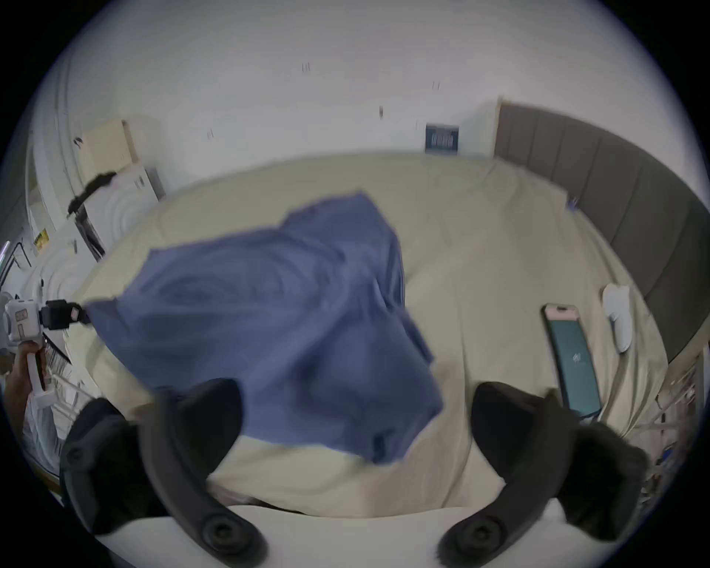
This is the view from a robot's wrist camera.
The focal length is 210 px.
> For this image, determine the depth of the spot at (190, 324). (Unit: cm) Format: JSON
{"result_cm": 23.2}
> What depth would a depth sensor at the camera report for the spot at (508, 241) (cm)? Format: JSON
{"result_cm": 31.5}
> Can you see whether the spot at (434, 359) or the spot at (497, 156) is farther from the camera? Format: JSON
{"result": "spot at (497, 156)"}
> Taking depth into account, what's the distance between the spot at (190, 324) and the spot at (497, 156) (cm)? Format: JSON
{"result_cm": 123.5}
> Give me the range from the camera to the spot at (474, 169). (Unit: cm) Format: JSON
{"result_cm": 59.5}
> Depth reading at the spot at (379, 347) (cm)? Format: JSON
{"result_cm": 20.7}
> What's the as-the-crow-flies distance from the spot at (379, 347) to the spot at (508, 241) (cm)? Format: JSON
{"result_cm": 31.4}
